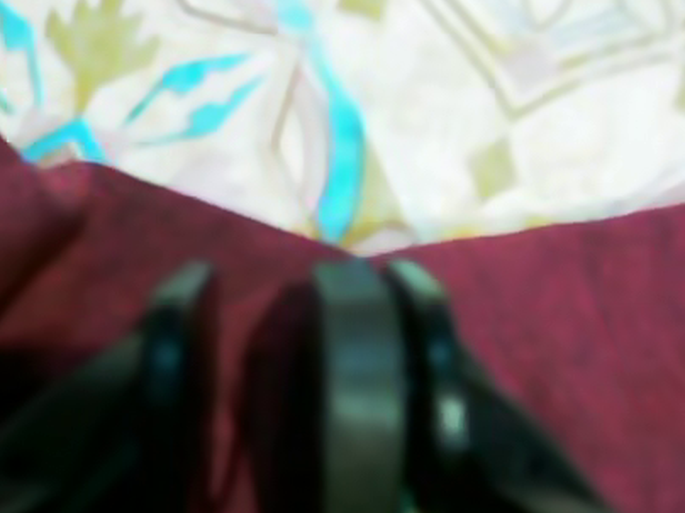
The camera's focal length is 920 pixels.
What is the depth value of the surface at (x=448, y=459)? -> Around 8.9 centimeters.
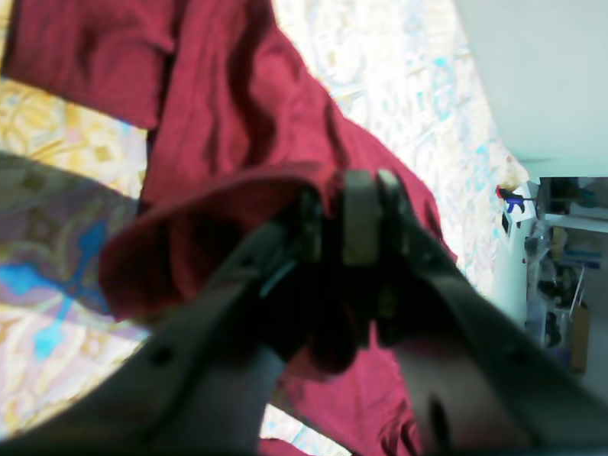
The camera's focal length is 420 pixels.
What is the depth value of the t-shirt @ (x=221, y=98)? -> Around 26.1 centimeters.
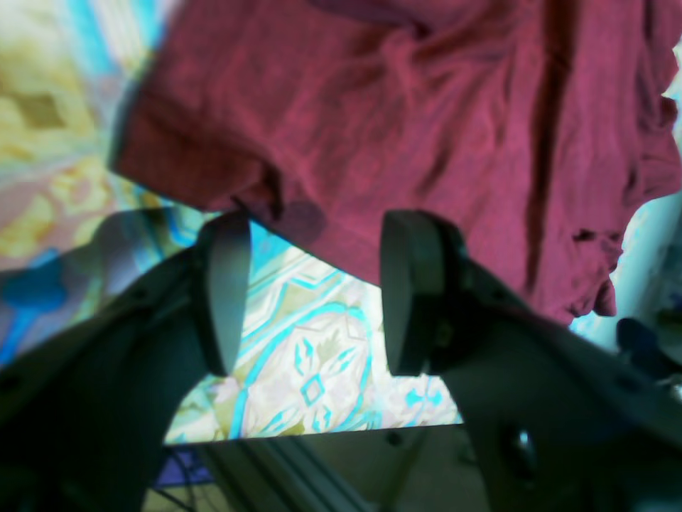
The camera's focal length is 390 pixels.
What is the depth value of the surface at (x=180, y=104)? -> Around 10.8 centimeters.
